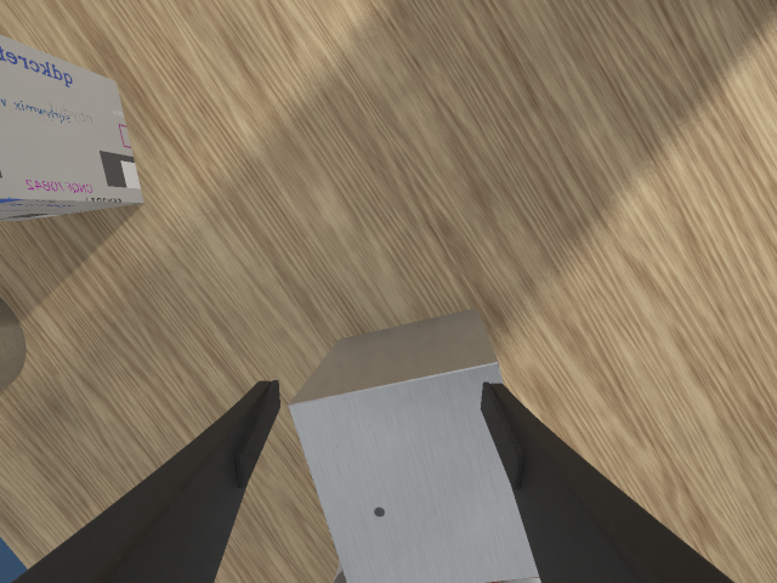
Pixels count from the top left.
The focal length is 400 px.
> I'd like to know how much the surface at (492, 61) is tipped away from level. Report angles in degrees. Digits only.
0
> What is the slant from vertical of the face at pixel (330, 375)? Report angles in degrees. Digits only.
0
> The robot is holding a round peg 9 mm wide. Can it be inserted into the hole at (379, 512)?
No
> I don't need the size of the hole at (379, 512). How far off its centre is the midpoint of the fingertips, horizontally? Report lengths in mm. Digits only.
63
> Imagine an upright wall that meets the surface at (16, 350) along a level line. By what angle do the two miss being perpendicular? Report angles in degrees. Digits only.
84
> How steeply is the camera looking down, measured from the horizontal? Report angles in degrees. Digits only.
77
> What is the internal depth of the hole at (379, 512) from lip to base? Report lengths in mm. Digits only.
3
